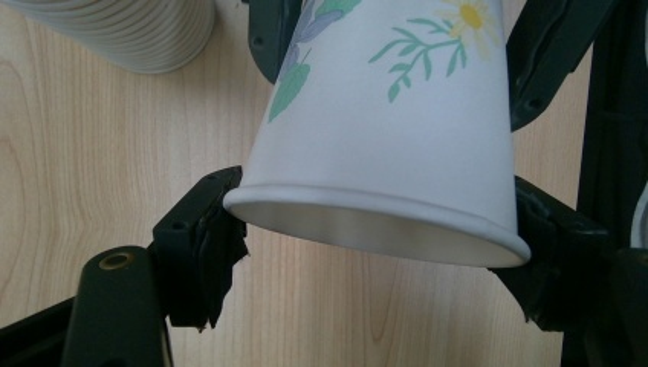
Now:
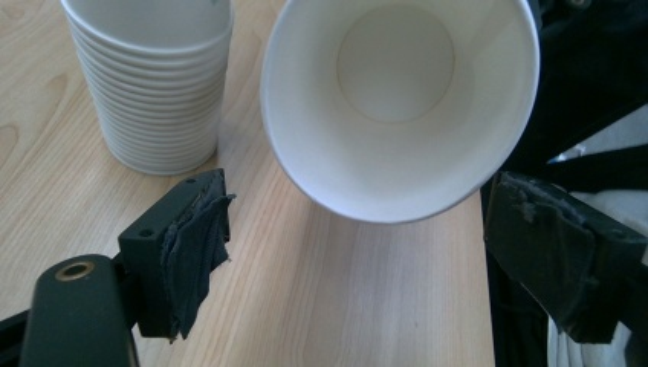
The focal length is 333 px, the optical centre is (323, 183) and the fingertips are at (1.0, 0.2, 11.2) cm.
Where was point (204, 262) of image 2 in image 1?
[228, 255]
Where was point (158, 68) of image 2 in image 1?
out of view
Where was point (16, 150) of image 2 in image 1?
[26, 89]
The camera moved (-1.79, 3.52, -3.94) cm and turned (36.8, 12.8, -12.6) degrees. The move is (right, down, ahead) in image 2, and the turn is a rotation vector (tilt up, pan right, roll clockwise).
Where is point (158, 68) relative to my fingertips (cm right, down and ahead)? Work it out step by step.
Match in image 1: out of view, so can't triangulate
Depth ≈ 14.7 cm
Right of the camera ≈ -7.4 cm
Down from the camera ≈ -5.2 cm
From the fingertips = (right, down, depth) - fingertips = (-7.4, -5.2, 14.7) - (1.0, 0.2, 11.2) = (-8.4, -5.4, 3.5) cm
Is that point where the fingertips would close? no
